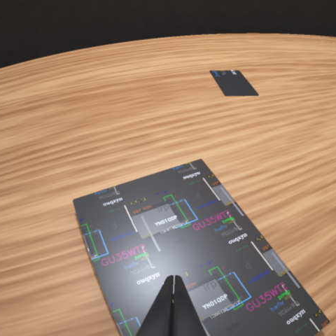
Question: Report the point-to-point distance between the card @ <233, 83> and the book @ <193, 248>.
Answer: 29.4 centimeters

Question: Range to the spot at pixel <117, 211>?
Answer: 21.9 centimeters

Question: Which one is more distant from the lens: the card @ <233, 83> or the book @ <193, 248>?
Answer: the card

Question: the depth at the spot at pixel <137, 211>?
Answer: 22.0 centimeters

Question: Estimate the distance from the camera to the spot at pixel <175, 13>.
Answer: 63.4 centimeters

